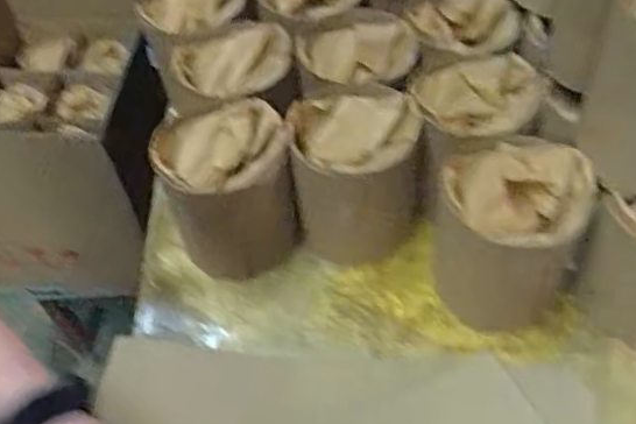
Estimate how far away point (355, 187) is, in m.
0.501
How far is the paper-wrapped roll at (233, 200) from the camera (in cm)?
55.2
